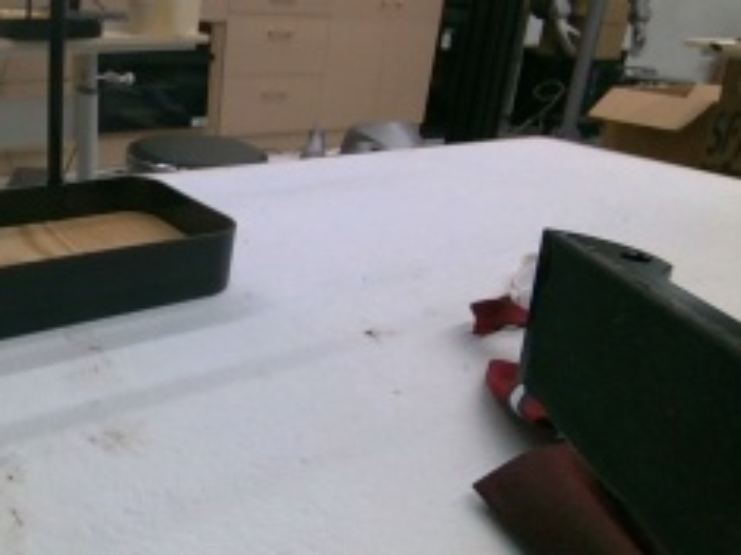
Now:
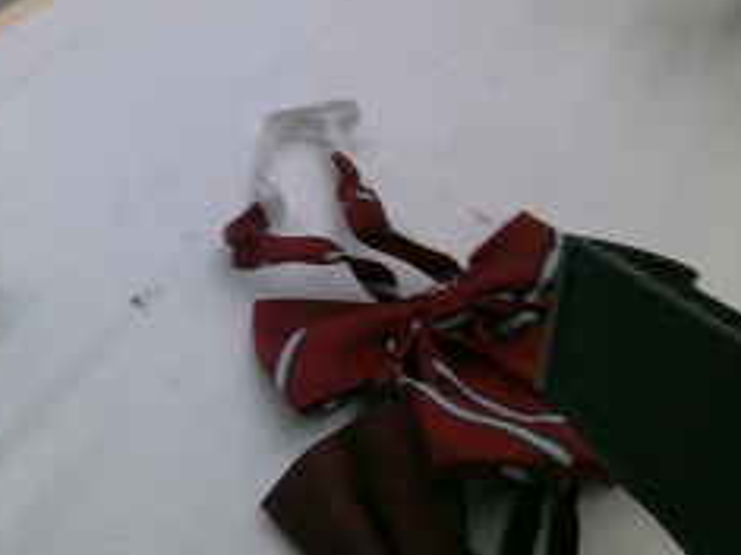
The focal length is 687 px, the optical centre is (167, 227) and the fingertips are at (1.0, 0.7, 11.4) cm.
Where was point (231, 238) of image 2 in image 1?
[478, 308]
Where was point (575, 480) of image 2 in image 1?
out of view
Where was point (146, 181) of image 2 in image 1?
[395, 270]
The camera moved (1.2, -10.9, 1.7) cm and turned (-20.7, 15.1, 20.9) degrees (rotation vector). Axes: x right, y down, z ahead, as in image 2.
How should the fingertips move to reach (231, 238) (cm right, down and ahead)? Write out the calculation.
In image 1: (478, 308)
Lens distortion: small
Corrected for the turn = (478, 308) rotated by (20.7, -15.1, -20.9) degrees = (254, -19)
Parallax in y = -19 - 238 = -257 px
Pixels from centre = -19 - 227 = -246 px
Depth = (focal length · move down - pixels from centre · move ahead) / parallax = (687 · (-10.9) - (-246) · 1.7) / (-257) = (-7488.3 - (-418.2)) / (-257) = -7070.1 / (-257) = 27.5 cm
Right of the camera = (x - centre x) · depth / focal length = (231 - 167) · 27.5 / 687 = 2.6 cm
Down from the camera = (y - centre y) · depth / focal length = (238 - 227) · 27.5 / 687 = 0.4 cm
Offset = (right, down, depth) - fingertips = (2.6, 0.4, 27.5) - (1.0, 0.7, 11.4) = (1.6, -0.3, 16.1) cm
Between the fingers? no
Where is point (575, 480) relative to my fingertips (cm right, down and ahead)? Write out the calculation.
In image 1: out of view, so can't triangulate
Depth ≈ 18.6 cm
Right of the camera ≈ 11.2 cm
Down from the camera ≈ 7.0 cm
Offset = (right, down, depth) - fingertips = (11.2, 7.0, 18.6) - (1.0, 0.7, 11.4) = (10.2, 6.3, 7.2) cm
Between the fingers? no
